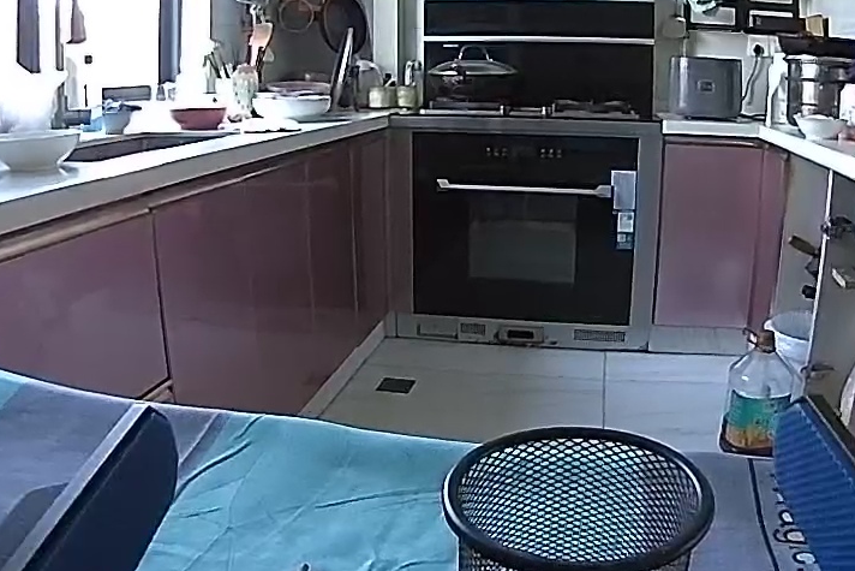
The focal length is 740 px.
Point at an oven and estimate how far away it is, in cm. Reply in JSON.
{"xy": [537, 216], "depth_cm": 243.4}
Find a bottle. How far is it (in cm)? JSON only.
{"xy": [764, 385], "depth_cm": 167.1}
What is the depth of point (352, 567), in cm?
30.6
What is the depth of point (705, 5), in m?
2.663
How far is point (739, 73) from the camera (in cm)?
233.0
